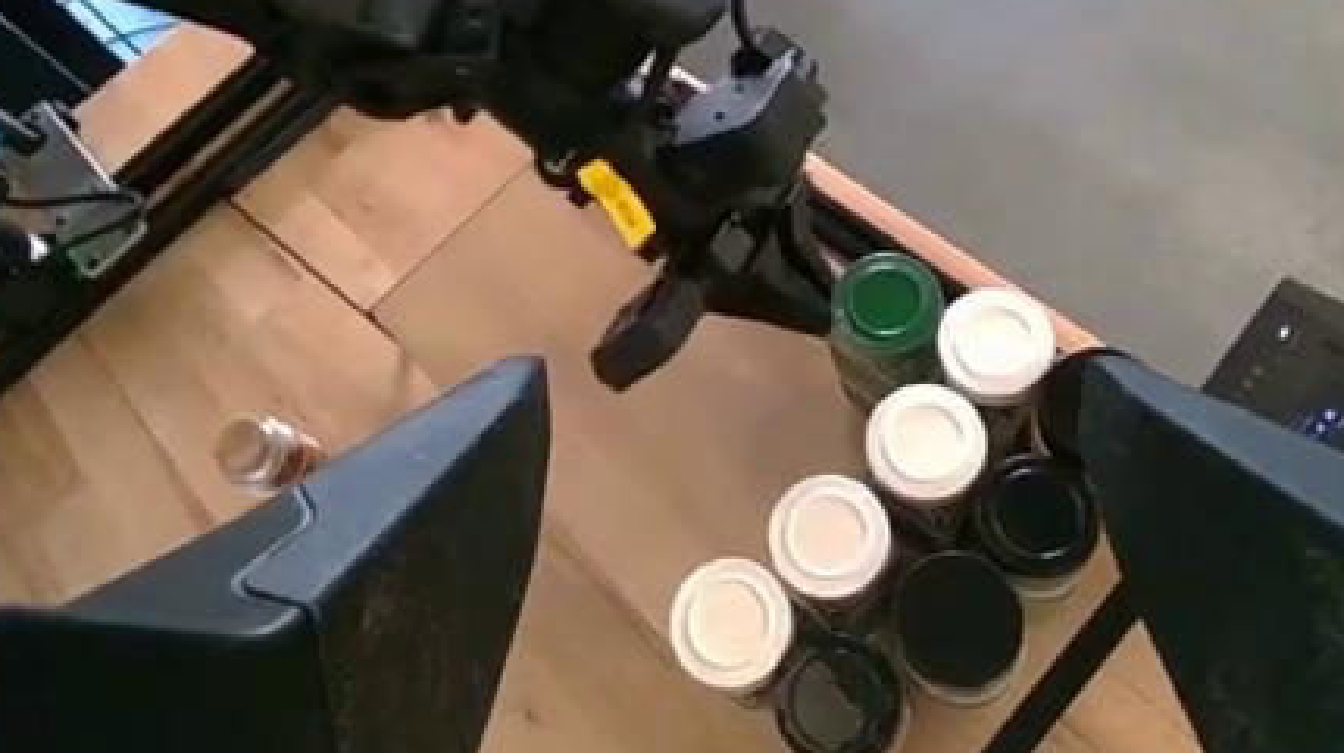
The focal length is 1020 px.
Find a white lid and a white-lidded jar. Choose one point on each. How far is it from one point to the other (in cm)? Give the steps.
White lid: pixel (926, 426), depth ≈ 38.2 cm
White-lidded jar: pixel (995, 332), depth ≈ 39.5 cm
Gap across the image ≈ 4.5 cm
Depth gap = 39.5 - 38.2 = 1.3 cm
Distance = √(gap across the image² + depth gap²) = √(4.5² + 1.3²) = 4.7 cm
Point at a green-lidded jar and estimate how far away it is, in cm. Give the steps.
Pixel: (882, 298)
Edges: (833, 329), (936, 336)
Size in the image = √((936 - 833)² + (336 - 329)²) = 103 px
Physical size ≈ 4.1 cm
Depth = focal length × physical size / size in the image = 1020 × 4.1 / 103 = 40.6 cm
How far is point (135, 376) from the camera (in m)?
0.668
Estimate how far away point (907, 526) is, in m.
0.388
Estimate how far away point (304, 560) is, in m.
0.063
